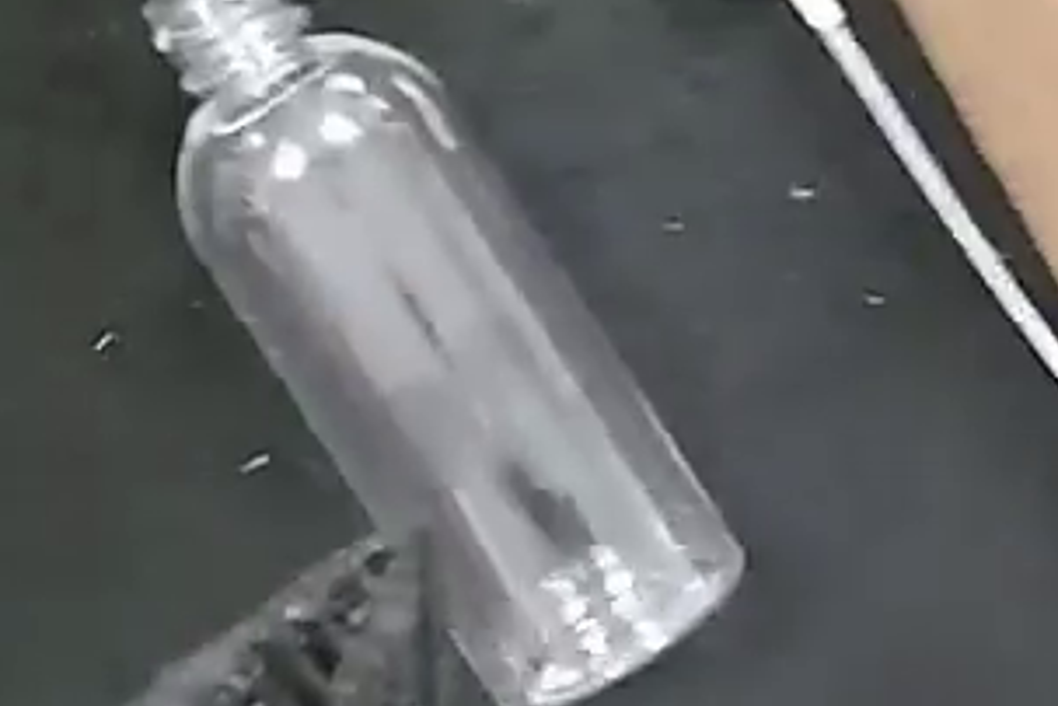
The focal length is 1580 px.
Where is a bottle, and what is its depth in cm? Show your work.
Position in the image: (434, 358)
Opposite edges: (294, 397), (538, 234)
Apparent span = sqrt((538 - 294)^2 + (397 - 234)^2) = 293 px
Actual span ≈ 4.1 cm
Depth = focal length * actual span / apparent span = 1580 * 4.1 / 293 = 22.1 cm
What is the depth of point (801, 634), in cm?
25.3
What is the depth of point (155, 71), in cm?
23.7
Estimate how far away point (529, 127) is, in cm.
24.5
